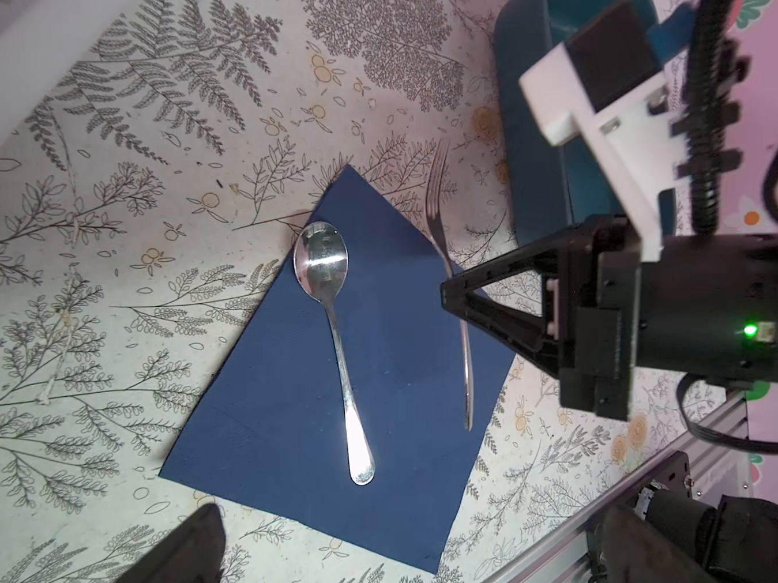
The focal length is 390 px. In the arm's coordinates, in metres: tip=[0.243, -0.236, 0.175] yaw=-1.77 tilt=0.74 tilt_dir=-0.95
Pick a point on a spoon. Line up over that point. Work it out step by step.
Spoon: pixel (318, 249)
Going straight down, the gripper lands at: (267, 408)
Gap right in the image ≈ 0.024 m
Gap up in the image ≈ 0.089 m
Image right, in the arm's axes = (cos(yaw), sin(yaw)) = (cos(-1.77), sin(-1.77)) = (-0.198, -0.980)
Image up, in the arm's axes = (-sin(yaw), cos(yaw)) = (0.980, -0.198)
Move = gap right × image right + gap up × image up = 0.024 × (-0.198, -0.980) + 0.089 × (0.980, -0.198) = (0.082, -0.041) m
Goal = tip + move = (0.243, -0.236) + (0.082, -0.041) = (0.325, -0.277) m
Length of the move = √(0.082² + (-0.041)²) = 0.092 m
Lined up to begin with (within 0.02 m)? 0.092 ≥ 0.02, so no
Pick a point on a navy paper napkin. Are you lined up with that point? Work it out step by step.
Navy paper napkin: pixel (260, 448)
Going straight down, the gripper lands at: (267, 408)
Gap right in the image ≈ -0.003 m
Gap up in the image ≈ -0.021 m
Image right, in the arm's axes = (cos(yaw), sin(yaw)) = (cos(-1.77), sin(-1.77)) = (-0.198, -0.980)
Image up, in the arm's axes = (-sin(yaw), cos(yaw)) = (0.980, -0.198)
Move = gap right × image right + gap up × image up = -0.003 × (-0.198, -0.980) + (-0.021) × (0.980, -0.198) = (-0.020, 0.007) m
Goal = tip + move = (0.243, -0.236) + (-0.020, 0.007) = (0.223, -0.229) m
Length of the move = √((-0.020)² + 0.007²) = 0.021 m
Lined up (within 0.02 m)? 0.021 ≥ 0.02, so no
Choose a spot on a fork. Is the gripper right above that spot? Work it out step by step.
Fork: pixel (441, 148)
Going straight down, the gripper lands at: (267, 408)
Gap right in the image ≈ 0.128 m
Gap up in the image ≈ 0.176 m
Image right, in the arm's axes = (cos(yaw), sin(yaw)) = (cos(-1.77), sin(-1.77)) = (-0.198, -0.980)
Image up, in the arm's axes = (-sin(yaw), cos(yaw)) = (0.980, -0.198)
Move = gap right × image right + gap up × image up = 0.128 × (-0.198, -0.980) + 0.176 × (0.980, -0.198) = (0.147, -0.160) m
Goal = tip + move = (0.243, -0.236) + (0.147, -0.160) = (0.390, -0.396) m
Length of the move = √(0.147² + (-0.160)²) = 0.217 m
Lined up (within 0.02 m)? 0.217 ≥ 0.02, so no
